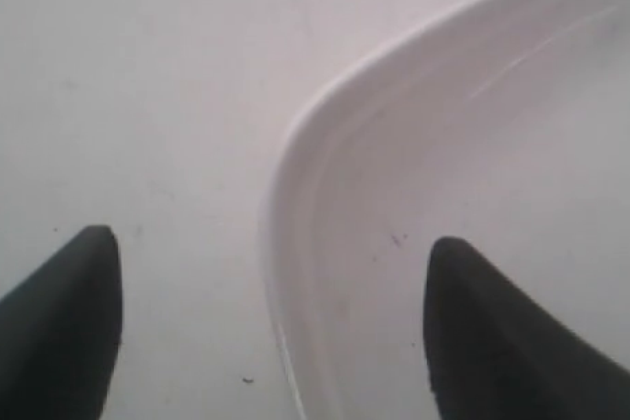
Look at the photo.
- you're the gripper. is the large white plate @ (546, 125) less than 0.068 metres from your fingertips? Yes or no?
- No.
